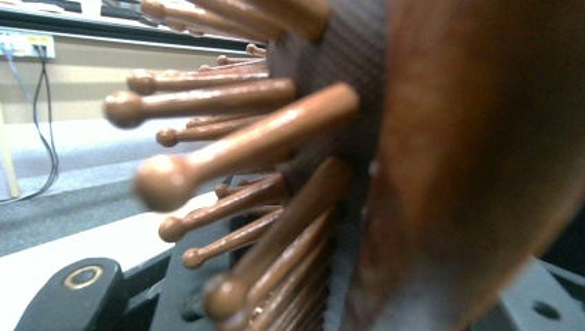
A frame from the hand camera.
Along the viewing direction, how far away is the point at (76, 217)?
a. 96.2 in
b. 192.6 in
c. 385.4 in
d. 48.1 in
d.
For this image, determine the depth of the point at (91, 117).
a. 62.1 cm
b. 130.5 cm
b.
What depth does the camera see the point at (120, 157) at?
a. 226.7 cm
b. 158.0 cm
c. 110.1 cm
b.
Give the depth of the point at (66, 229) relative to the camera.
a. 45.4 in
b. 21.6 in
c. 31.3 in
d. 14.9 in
a.
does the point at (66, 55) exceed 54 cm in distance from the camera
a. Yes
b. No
a.
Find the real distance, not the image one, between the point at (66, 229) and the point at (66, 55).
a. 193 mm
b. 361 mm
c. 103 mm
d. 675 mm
d.
